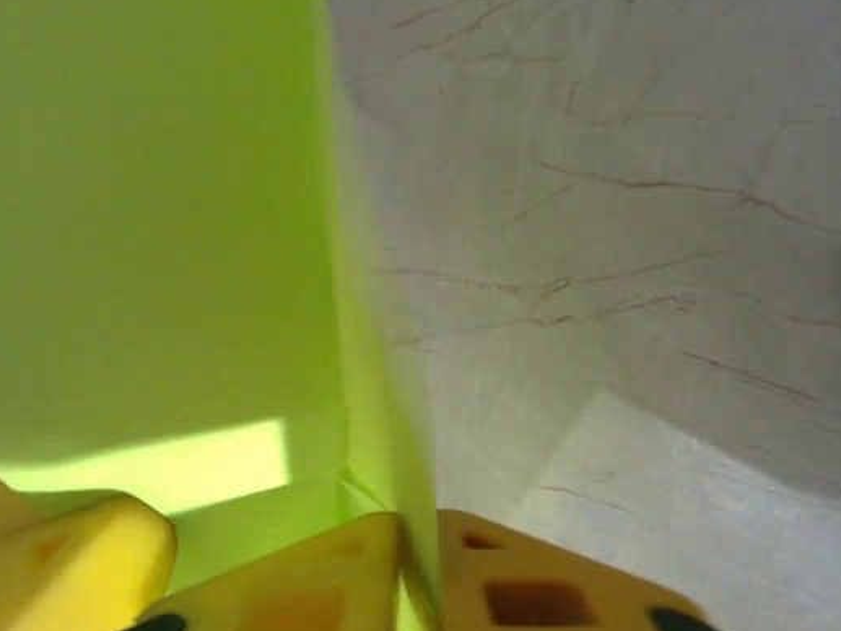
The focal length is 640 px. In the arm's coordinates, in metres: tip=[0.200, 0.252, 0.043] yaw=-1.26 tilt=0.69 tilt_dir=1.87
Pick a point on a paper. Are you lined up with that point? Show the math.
Paper: pixel (101, 207)
Going straight down, the gripper lands at: (530, 434)
Offset right in the picture ≈ -0.042 m
Offset up in the picture ≈ 0.047 m
Picture right, in the arm's axes = (cos(yaw), sin(yaw)) = (cos(-1.26), sin(-1.26)) = (0.306, -0.952)
Picture up, in the arm's axes = (-sin(yaw), cos(yaw)) = (0.952, 0.306)
Move = offset right × picture right + offset up × picture up = -0.042 × (0.306, -0.952) + 0.047 × (0.952, 0.306) = (0.032, 0.054) m
New position = tip + move = (0.200, 0.252) + (0.032, 0.054) = (0.232, 0.306) m
Distance to move = √(0.032² + 0.054²) = 0.063 m
Lined up (within 0.02 m)? 0.063 ≥ 0.02, so no
